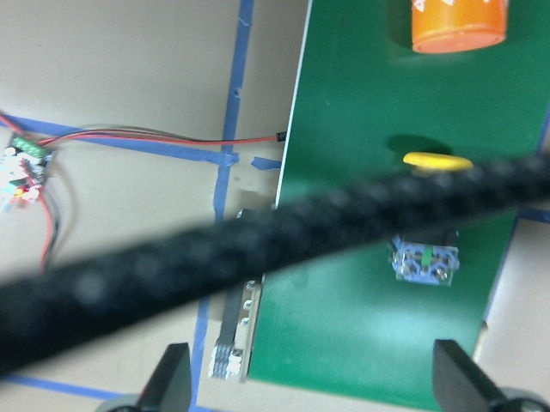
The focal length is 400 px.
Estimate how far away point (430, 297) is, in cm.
26.5
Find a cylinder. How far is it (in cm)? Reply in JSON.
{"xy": [457, 22], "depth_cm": 20.5}
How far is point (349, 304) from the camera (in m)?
0.269
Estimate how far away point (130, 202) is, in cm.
33.5
